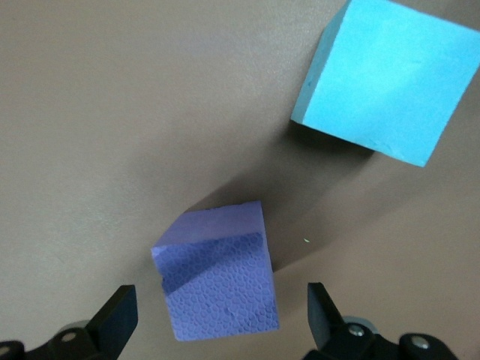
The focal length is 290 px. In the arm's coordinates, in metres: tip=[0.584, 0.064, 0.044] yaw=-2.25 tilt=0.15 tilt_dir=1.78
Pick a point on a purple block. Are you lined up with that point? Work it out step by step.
Purple block: pixel (212, 258)
Where the gripper would land: (222, 286)
Error right in the image ≈ -0.003 m
Error up in the image ≈ 0.023 m
Image right, in the arm's axes = (cos(yaw), sin(yaw)) = (cos(-2.25), sin(-2.25)) = (-0.628, -0.778)
Image up, in the arm's axes = (-sin(yaw), cos(yaw)) = (0.778, -0.628)
Move = error right × image right + error up × image up = -0.003 × (-0.628, -0.778) + 0.023 × (0.778, -0.628) = (0.020, -0.012) m
New position = tip + move = (0.584, 0.064) + (0.020, -0.012) = (0.604, 0.052) m
Distance to move = √(0.020² + (-0.012)²) = 0.023 m
Lined up (within 0.02 m)? 0.023 ≥ 0.02, so no
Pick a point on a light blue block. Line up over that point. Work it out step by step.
Light blue block: pixel (392, 70)
Where the gripper would land: (222, 286)
Error right in the image ≈ 0.077 m
Error up in the image ≈ 0.113 m
Image right, in the arm's axes = (cos(yaw), sin(yaw)) = (cos(-2.25), sin(-2.25)) = (-0.628, -0.778)
Image up, in the arm's axes = (-sin(yaw), cos(yaw)) = (0.778, -0.628)
Move = error right × image right + error up × image up = 0.077 × (-0.628, -0.778) + 0.113 × (0.778, -0.628) = (0.040, -0.131) m
New position = tip + move = (0.584, 0.064) + (0.040, -0.131) = (0.624, -0.067) m
Distance to move = √(0.040² + (-0.131)²) = 0.137 m
Lined up to begin with (within 0.02 m)? 0.137 ≥ 0.02, so no
